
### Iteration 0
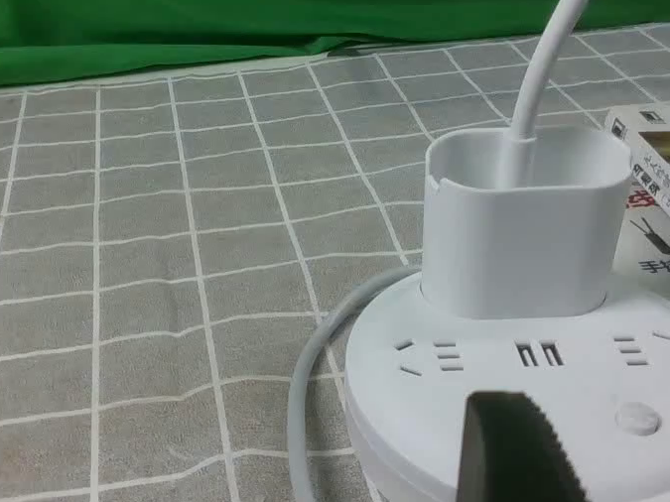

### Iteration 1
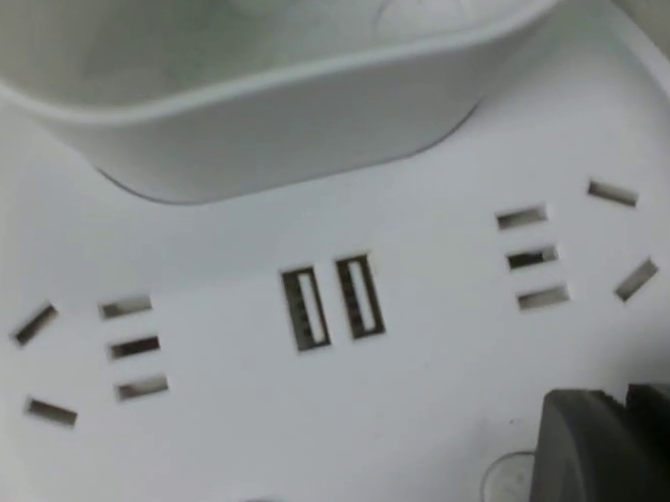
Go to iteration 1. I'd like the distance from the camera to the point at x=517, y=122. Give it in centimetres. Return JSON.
{"answer_cm": 13.7}
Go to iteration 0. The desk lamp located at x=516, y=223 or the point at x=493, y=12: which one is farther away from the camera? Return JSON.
{"answer": "point at x=493, y=12"}
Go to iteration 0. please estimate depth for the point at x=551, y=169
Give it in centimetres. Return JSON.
{"answer_cm": 33.5}
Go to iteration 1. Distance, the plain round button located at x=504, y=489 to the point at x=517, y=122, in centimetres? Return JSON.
{"answer_cm": 5.4}
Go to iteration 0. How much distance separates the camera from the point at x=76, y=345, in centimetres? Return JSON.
{"answer_cm": 38.3}
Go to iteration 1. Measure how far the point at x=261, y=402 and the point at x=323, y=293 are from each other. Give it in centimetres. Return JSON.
{"answer_cm": 1.8}
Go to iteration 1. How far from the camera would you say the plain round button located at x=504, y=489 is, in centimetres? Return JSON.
{"answer_cm": 13.1}
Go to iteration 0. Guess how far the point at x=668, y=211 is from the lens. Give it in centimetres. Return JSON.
{"answer_cm": 42.1}
